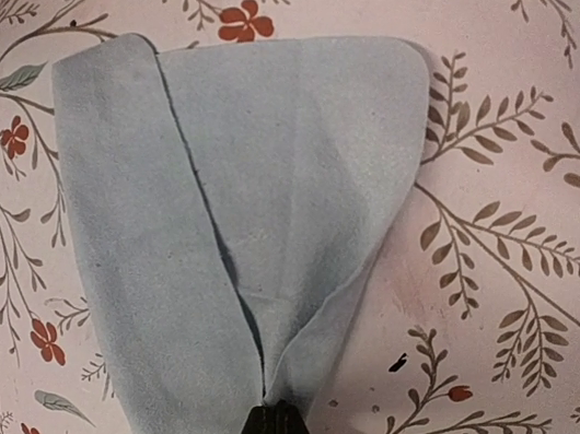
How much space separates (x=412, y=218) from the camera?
0.274ft

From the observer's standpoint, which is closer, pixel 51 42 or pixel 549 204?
pixel 549 204

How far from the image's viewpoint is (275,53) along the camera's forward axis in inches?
3.34

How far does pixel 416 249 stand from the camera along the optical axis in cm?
8.4

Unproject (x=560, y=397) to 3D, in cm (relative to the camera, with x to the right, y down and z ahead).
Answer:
(7.9, 5.0, 7.9)

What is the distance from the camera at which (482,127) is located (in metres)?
0.08

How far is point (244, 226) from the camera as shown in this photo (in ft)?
0.29

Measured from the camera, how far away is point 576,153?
7.4 cm

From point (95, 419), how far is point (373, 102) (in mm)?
136

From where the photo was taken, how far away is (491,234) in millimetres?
80

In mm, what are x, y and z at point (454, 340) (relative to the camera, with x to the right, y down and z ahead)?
(42, 30, 84)

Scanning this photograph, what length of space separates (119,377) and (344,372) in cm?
6.9

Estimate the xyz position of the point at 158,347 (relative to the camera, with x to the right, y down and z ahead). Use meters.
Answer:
(-0.037, 0.037, 0.098)

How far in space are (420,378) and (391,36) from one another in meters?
0.09

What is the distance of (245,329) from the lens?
9.2 cm

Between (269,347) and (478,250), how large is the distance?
0.187 feet

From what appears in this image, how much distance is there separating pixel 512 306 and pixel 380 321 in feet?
0.11

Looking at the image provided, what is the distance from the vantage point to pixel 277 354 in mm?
91

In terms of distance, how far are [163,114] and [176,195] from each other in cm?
2.2

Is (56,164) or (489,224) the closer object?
(489,224)
